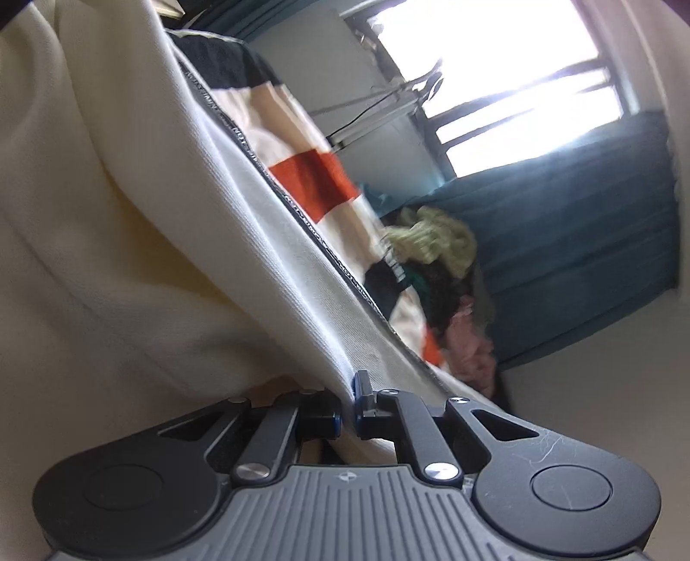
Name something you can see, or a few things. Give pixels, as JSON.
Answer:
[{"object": "cream knit garment", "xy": [130, 207]}]

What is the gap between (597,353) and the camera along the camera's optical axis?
1736 millimetres

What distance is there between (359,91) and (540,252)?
4.398 ft

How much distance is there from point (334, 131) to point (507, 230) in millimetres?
1048

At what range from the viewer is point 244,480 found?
5.7 centimetres

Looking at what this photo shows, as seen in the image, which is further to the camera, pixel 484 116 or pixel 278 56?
pixel 484 116

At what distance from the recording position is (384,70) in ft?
4.316

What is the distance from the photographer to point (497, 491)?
0.167 ft

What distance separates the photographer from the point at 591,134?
1221mm

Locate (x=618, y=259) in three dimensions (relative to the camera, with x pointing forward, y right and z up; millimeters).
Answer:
(1549, 1791, 271)

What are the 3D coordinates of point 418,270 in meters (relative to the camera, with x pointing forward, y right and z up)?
(1.324, 0.294, 0.125)

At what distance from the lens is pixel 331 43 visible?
3.961 ft

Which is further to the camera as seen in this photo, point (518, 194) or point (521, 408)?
point (521, 408)

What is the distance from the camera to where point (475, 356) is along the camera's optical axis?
1482mm

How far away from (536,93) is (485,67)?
12.99 inches

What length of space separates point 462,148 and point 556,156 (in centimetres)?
53.6

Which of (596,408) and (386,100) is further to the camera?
(596,408)

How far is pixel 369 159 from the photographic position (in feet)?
4.949
